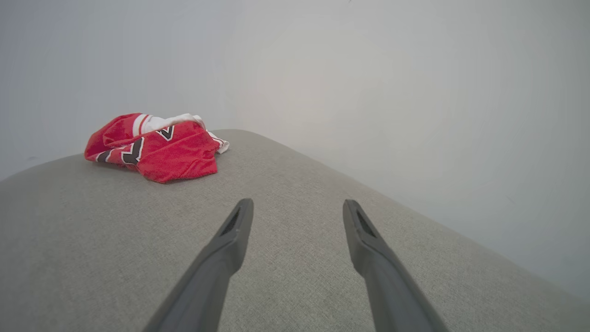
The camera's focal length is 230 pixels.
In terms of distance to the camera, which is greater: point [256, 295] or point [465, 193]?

point [465, 193]

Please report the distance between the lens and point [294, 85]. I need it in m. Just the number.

0.717

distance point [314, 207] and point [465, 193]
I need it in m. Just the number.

0.390

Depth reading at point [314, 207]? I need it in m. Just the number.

0.333

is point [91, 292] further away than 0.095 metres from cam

yes

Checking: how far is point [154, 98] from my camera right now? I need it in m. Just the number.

0.900

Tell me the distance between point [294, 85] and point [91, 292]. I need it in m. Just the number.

0.665

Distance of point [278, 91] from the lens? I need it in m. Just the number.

0.764

